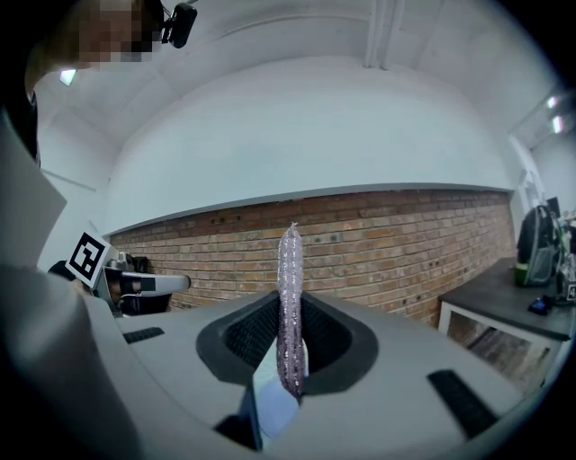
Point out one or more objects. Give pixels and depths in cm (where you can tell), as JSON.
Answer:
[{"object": "plate", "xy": [269, 404]}, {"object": "scrubber", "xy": [290, 305], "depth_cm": 9.4}]

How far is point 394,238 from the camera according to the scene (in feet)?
2.095

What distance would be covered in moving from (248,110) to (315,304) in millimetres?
1142

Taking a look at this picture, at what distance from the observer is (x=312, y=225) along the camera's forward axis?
28.17 inches

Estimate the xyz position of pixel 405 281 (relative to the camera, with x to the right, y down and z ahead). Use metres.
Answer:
(0.638, 0.298, 0.590)

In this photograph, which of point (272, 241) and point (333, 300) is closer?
point (333, 300)

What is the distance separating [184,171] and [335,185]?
3.152 ft

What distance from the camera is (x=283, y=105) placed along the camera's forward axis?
720 mm

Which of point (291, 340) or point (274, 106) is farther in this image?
point (274, 106)

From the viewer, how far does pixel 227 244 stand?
0.770 metres

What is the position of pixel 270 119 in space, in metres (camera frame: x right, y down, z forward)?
(-0.121, -0.680, 0.711)

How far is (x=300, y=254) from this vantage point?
110 mm

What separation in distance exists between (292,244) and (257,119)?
38.03 inches

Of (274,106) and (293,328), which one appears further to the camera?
(274,106)

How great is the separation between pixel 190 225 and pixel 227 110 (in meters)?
0.925

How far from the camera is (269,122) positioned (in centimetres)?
70.6

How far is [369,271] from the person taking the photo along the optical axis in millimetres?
634

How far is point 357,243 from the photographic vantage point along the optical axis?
667mm
